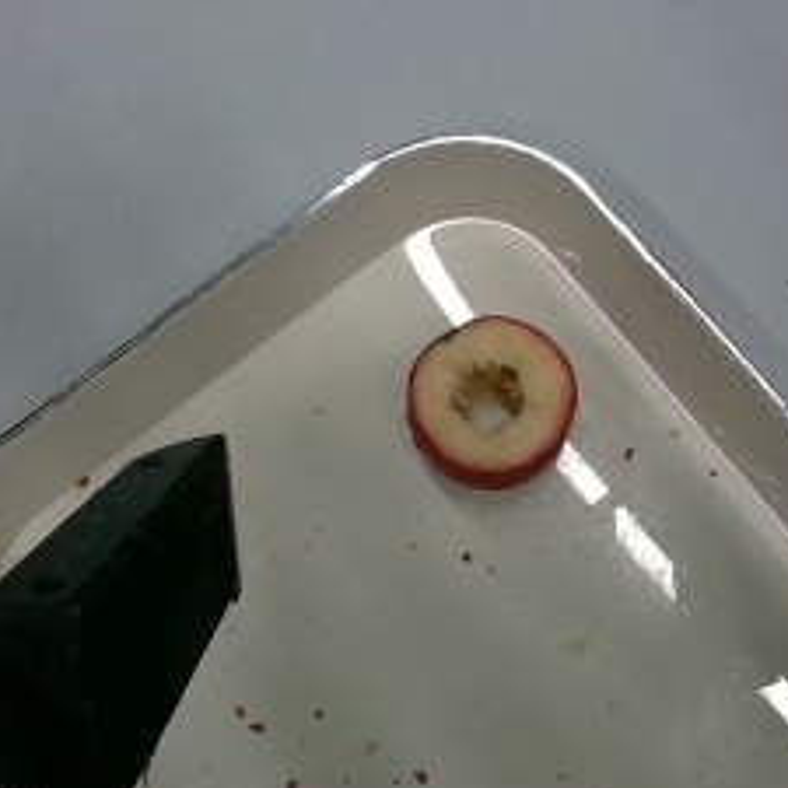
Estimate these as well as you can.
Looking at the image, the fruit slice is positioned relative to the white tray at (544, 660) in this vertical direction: up.
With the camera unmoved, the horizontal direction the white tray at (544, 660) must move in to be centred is left.
